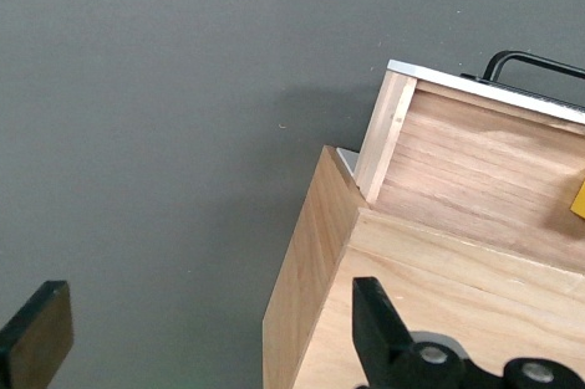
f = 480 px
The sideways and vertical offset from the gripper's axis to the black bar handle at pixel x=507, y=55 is 23.4 centimeters to the right and 10.3 centimeters up.
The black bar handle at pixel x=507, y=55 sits 36.0 centimeters from the gripper's fingertips.
